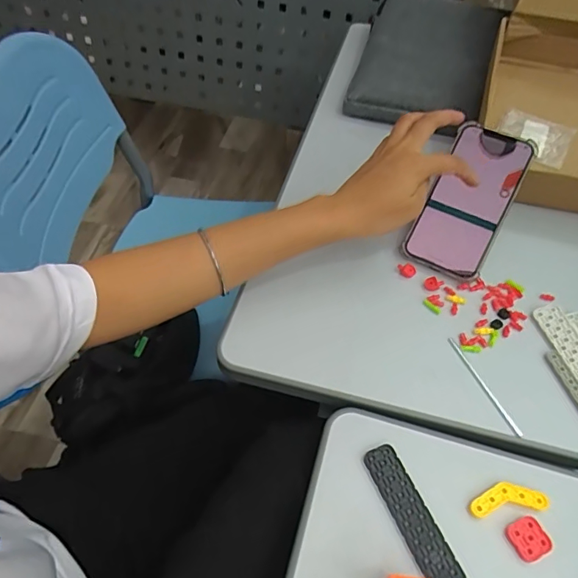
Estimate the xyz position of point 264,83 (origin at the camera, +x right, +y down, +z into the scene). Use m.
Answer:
(-0.064, -0.544, 1.251)

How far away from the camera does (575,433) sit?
1.265 ft

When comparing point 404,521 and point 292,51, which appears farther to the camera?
point 292,51

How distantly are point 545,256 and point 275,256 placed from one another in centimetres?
29.2

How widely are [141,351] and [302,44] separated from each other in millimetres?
861

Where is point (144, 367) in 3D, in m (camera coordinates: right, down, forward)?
(-0.203, 0.110, 0.661)

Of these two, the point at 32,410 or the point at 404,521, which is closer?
the point at 404,521

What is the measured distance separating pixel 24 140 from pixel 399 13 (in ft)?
1.931

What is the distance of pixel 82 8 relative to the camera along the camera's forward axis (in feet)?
4.019

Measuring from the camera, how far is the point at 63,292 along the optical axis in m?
0.335

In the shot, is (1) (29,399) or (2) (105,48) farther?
(2) (105,48)

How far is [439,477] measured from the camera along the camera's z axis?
0.361 meters

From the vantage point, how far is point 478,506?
0.348 m

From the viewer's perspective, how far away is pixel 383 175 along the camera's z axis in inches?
16.61

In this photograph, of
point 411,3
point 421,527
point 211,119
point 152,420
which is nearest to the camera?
point 421,527

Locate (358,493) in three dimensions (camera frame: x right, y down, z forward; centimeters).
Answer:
(5.3, 15.4, 35.6)

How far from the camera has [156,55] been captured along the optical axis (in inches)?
46.43

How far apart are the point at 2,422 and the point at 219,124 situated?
3.771 feet

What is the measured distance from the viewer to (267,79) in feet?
4.037

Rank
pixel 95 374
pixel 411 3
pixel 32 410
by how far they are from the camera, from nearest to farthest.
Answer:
pixel 95 374, pixel 411 3, pixel 32 410

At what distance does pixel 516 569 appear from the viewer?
0.328 meters

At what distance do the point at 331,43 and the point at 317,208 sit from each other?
35.38 inches

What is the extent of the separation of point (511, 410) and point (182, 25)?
3.552ft
